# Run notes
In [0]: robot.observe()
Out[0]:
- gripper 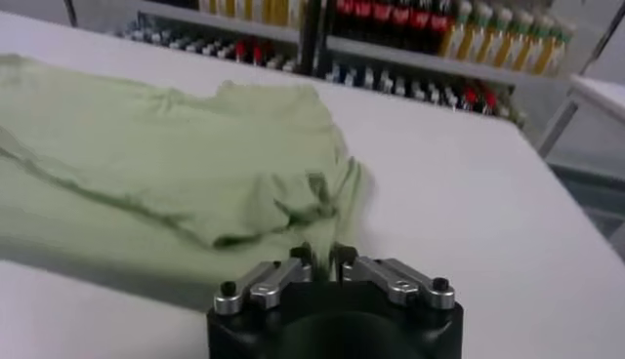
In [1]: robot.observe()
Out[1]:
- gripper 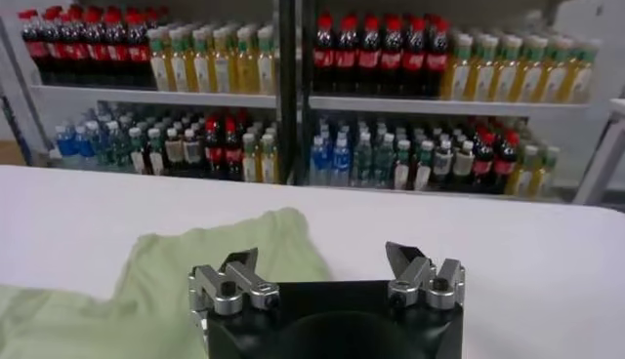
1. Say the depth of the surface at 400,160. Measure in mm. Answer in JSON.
{"estimate_mm": 1138}
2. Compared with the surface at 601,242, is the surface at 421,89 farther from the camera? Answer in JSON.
{"estimate": true}
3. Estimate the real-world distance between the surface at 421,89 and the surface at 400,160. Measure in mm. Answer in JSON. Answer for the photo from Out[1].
{"estimate_mm": 247}
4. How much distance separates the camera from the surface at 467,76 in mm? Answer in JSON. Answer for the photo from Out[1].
{"estimate_mm": 1018}
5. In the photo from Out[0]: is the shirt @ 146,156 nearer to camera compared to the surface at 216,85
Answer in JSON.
{"estimate": true}
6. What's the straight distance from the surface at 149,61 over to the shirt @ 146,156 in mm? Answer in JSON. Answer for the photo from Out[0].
{"estimate_mm": 310}
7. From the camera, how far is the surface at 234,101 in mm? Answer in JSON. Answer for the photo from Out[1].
{"estimate_mm": 1081}
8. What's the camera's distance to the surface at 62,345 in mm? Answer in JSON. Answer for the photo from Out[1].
{"estimate_mm": 230}
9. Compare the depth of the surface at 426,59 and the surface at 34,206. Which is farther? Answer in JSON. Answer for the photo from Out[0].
{"estimate": "surface at 426,59"}
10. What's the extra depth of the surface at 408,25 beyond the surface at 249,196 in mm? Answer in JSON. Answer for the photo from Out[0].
{"estimate_mm": 887}
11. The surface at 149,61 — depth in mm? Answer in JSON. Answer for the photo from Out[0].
{"estimate_mm": 586}
